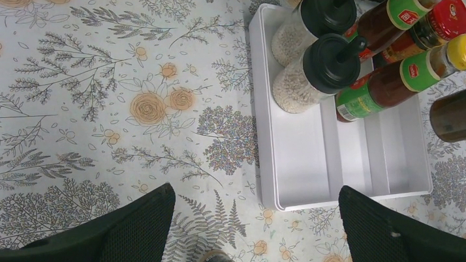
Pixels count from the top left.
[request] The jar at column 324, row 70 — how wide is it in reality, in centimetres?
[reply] 5.7 cm
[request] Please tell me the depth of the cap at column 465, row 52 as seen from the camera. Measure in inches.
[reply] 10.1 in
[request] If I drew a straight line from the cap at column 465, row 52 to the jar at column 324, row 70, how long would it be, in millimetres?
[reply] 128 mm
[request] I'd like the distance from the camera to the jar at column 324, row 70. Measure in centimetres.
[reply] 29.8 cm
